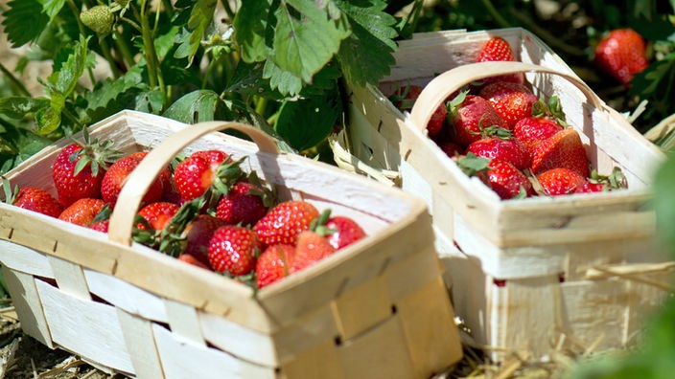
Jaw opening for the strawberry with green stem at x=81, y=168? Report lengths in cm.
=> Around 3.5cm
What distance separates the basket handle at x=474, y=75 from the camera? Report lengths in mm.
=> Around 850mm
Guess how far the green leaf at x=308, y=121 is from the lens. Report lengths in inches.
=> Around 40.3in
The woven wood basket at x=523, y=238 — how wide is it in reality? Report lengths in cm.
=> Around 13.6cm
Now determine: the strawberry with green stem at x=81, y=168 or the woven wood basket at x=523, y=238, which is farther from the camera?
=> The strawberry with green stem
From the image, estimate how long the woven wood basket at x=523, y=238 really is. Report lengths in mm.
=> Around 220mm
